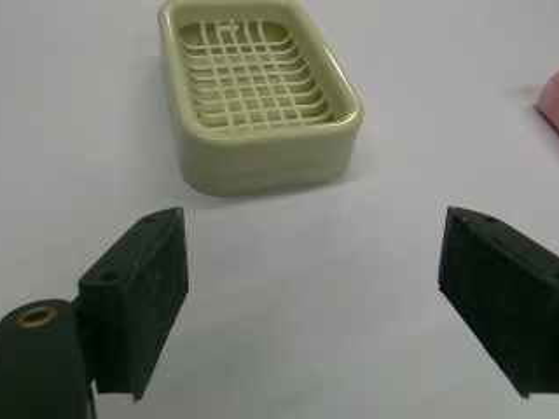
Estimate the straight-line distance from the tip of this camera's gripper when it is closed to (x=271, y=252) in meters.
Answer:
0.051

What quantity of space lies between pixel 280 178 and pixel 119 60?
0.133 metres

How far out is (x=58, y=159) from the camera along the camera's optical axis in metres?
0.176

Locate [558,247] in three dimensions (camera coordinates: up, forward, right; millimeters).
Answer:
(-18, 183, 134)

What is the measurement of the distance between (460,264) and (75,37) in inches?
9.96

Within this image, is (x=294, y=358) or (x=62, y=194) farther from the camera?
(x=62, y=194)

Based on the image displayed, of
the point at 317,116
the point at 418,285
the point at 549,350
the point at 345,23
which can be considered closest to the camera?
the point at 549,350

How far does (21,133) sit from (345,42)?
20.9 centimetres

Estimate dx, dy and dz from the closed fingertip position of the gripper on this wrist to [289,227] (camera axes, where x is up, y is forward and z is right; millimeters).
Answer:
(-1, 57, -4)

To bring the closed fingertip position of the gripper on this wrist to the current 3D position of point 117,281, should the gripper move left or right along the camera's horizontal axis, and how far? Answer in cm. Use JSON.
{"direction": "left", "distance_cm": 3.6}

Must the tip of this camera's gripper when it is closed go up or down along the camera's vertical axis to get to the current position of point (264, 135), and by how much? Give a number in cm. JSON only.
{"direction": "up", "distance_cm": 3.8}

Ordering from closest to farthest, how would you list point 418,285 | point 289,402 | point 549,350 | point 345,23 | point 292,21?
1. point 549,350
2. point 289,402
3. point 418,285
4. point 292,21
5. point 345,23

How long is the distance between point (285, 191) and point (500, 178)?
0.391 ft

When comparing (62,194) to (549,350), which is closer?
(549,350)

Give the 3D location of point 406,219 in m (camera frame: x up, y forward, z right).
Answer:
(-0.005, 0.182, 0.060)

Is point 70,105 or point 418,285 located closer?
point 418,285

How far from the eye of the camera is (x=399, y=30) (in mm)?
287

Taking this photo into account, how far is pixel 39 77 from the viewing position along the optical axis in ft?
0.684

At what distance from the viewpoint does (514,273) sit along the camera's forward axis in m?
0.074

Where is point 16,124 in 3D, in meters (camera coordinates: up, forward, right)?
(0.042, 0.186, -0.131)

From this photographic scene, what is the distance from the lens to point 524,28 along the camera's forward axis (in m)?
0.315

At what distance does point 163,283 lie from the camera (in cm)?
8.3

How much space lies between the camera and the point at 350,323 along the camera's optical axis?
5.81 inches

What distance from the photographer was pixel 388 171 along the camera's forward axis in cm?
19.8

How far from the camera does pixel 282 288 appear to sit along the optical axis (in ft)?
0.500

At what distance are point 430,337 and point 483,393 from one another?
25 mm
